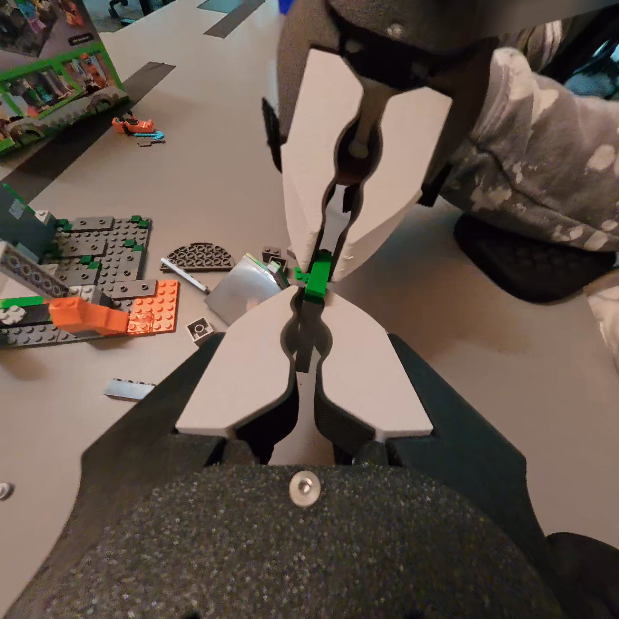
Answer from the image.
1. Would you say the spot at pixel column 562, row 290 or the spot at pixel column 564, row 125 is farther from the camera?
the spot at pixel column 562, row 290
2. does the camera sit more than 7 inches from the spot at pixel column 428, row 127
no
3. Which object lies further away from the lens, the spot at pixel column 338, row 81 or the spot at pixel column 549, row 344?
the spot at pixel column 549, row 344
4. Would you say the spot at pixel column 108, row 218 is behind the spot at pixel column 177, row 317, depth-wise, from the camera's view?
yes
5. From the spot at pixel column 564, row 125, how far is the spot at pixel column 177, row 317 (inches)?
13.3 inches
6. Estimate the distance that separates the spot at pixel column 428, row 127 and the spot at pixel column 549, row 344. Give it in inches.
8.8 inches
